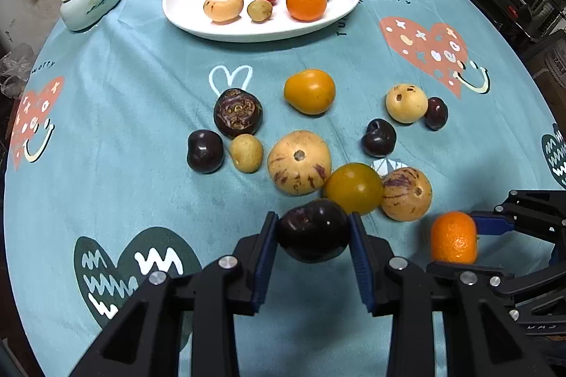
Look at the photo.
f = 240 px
Prompt: If the photo were cut along a vertical line running between the orange @ (453,230) and the dark fruit @ (313,232), which piece would hold the dark fruit @ (313,232), the right or left one?
Response: left

Prompt: If a robot correctly reported which side of the dark fruit @ (313,232) the orange @ (453,230) is on, what did it report, left or right?
Response: right

